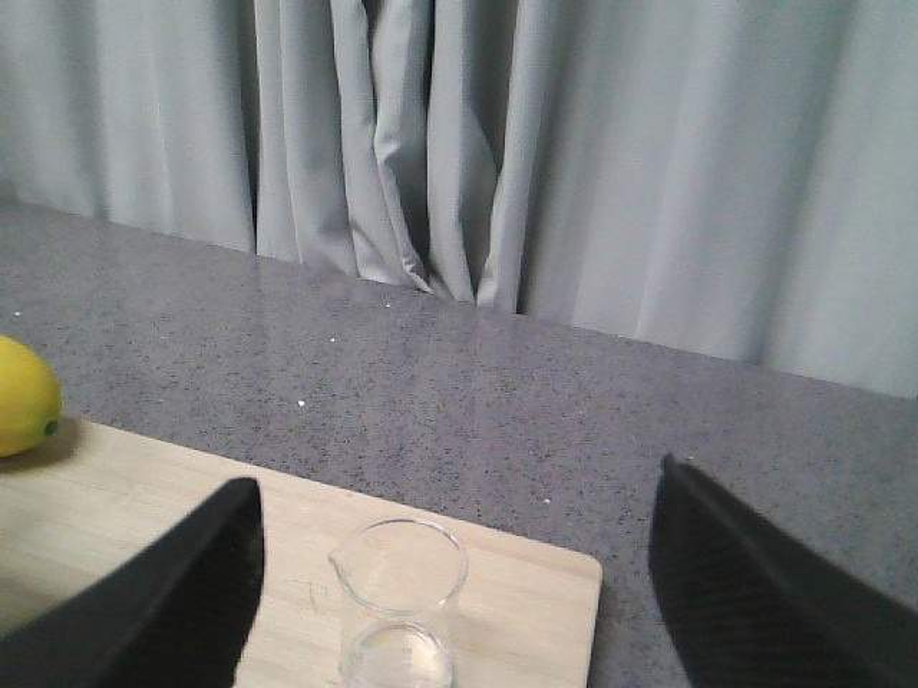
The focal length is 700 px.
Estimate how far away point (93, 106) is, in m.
0.768
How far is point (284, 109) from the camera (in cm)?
65.0
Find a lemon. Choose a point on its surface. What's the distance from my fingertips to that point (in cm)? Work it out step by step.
Where the fingertips would meet: at (468, 518), depth ≈ 11.7 cm
Lemon: at (30, 393), depth ≈ 36.7 cm
Forward = object depth − fingertip depth = 36.7 − 11.7 = 25.0 cm
Right of the fingertips ≈ -22.5 cm
Down from the fingertips ≈ 0.2 cm
Total distance = √(forward² + right² + down²) = √(25.0² + (-22.5)² + 0.2²) = 33.6 cm
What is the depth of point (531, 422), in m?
0.501
